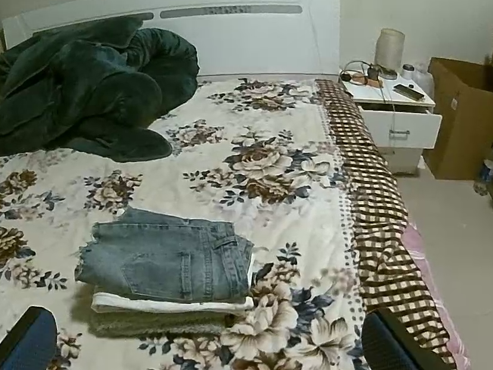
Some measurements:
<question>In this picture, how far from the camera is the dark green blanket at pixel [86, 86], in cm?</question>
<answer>118.2 centimeters</answer>
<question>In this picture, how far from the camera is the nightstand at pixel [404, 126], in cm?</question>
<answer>153.2 centimeters</answer>
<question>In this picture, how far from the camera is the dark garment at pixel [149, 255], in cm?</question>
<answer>71.4 centimeters</answer>
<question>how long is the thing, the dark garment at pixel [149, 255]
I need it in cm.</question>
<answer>31.7 centimeters</answer>
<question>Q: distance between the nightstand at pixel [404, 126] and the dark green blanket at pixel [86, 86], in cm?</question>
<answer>139.8 centimeters</answer>
